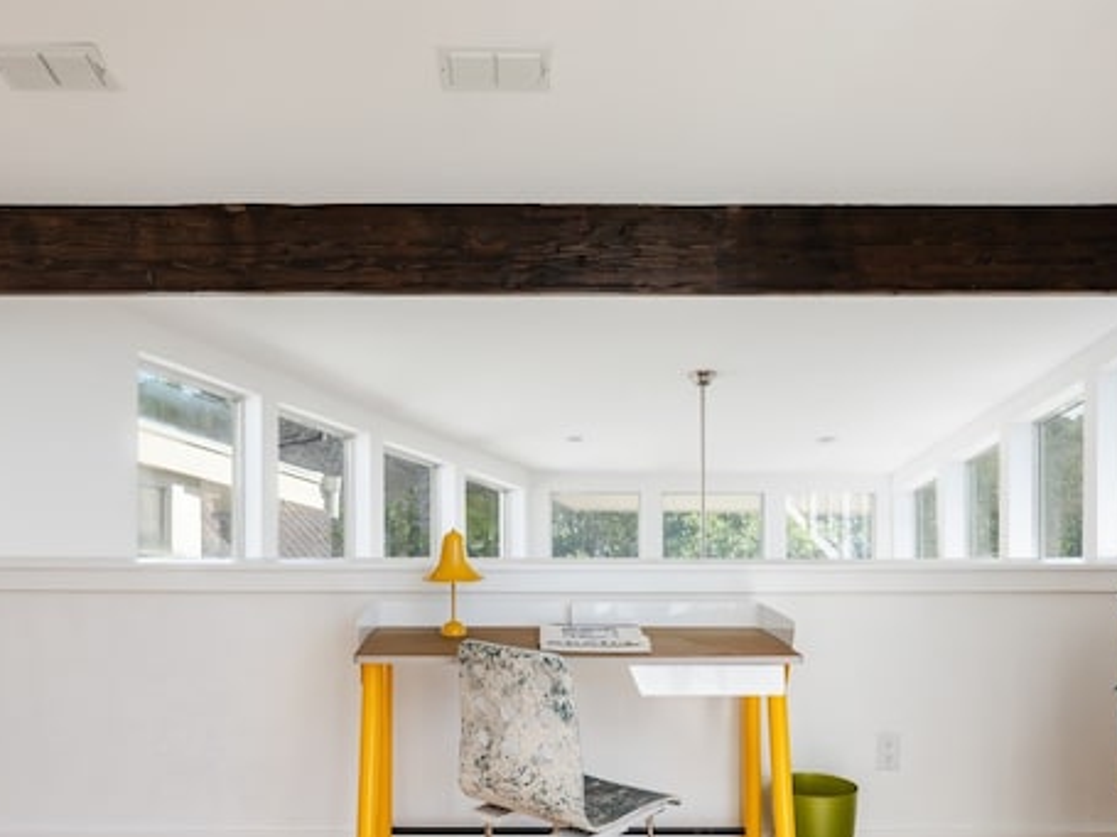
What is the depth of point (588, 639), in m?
2.76
